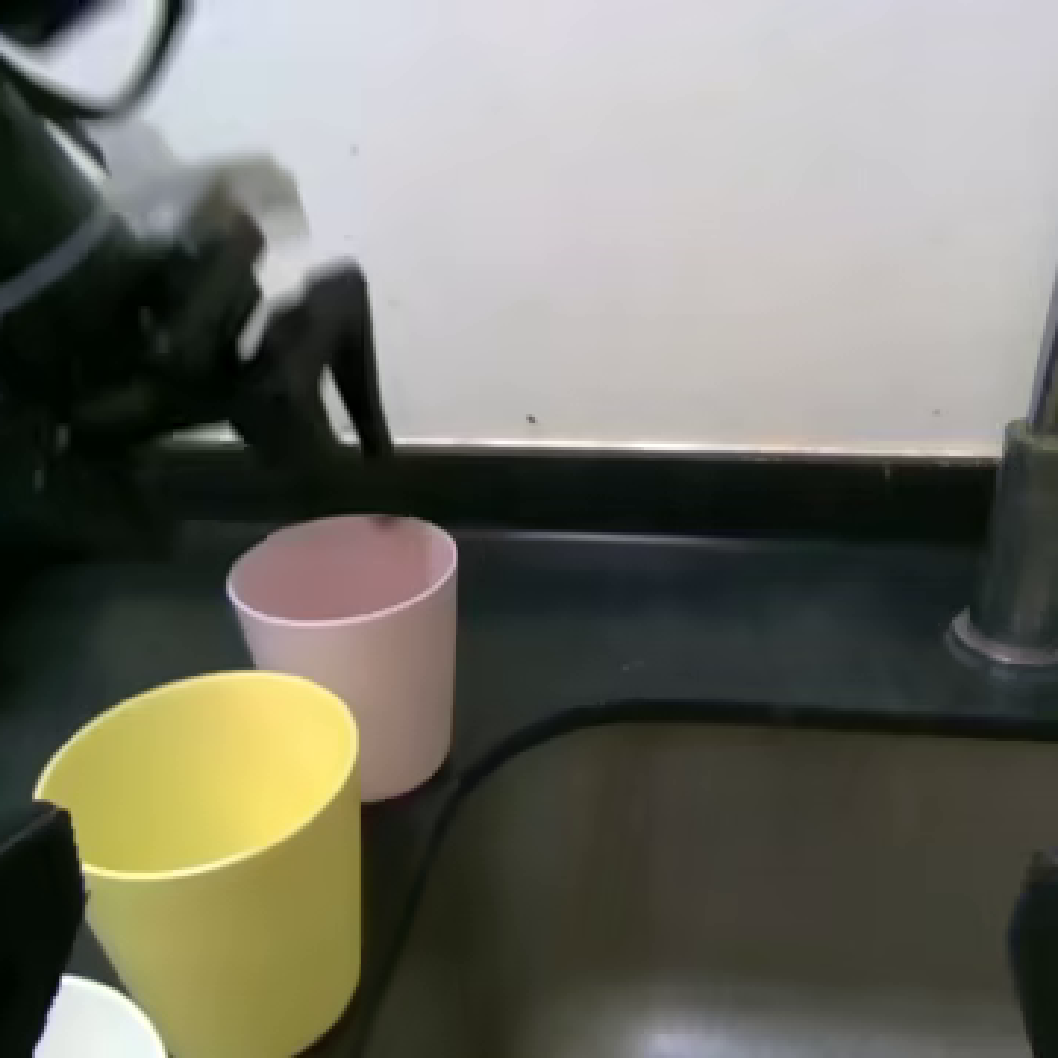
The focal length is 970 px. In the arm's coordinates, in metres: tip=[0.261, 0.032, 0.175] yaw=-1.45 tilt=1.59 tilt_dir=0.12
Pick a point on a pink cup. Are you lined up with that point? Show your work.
Pink cup: at (351, 662)
Going straight down, the gripper lands: below the picture
Offset right in the picture ≈ -0.071 m
Offset up in the picture ≈ 0.177 m
Picture right, in the arm's axes = (cos(yaw), sin(yaw)) = (cos(-1.45), sin(-1.45)) = (0.121, -0.993)
Picture up, in the arm's axes = (-sin(yaw), cos(yaw)) = (0.993, 0.121)
Move = offset right × picture right + offset up × picture up = -0.071 × (0.121, -0.993) + 0.177 × (0.993, 0.121) = (0.167, 0.092) m
Target = tip + move = (0.261, 0.032) + (0.167, 0.092) = (0.428, 0.124) m
Length of the move = √(0.167² + 0.092²) = 0.191 m
Lined up (within 0.02 m)? 0.191 ≥ 0.02, so no
